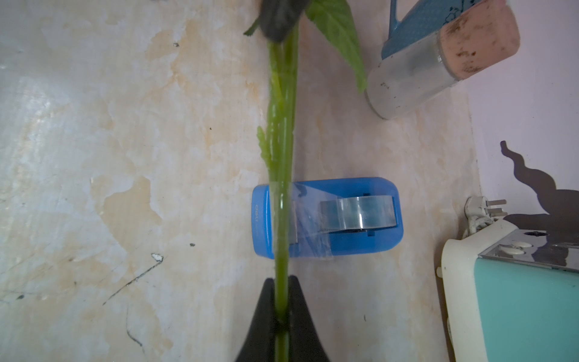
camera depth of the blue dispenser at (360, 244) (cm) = 15
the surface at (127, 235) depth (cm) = 13
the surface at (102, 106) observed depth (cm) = 13
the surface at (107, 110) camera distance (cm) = 13
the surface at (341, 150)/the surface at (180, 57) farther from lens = surface at (341, 150)
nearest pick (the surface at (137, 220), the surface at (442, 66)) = surface at (137, 220)
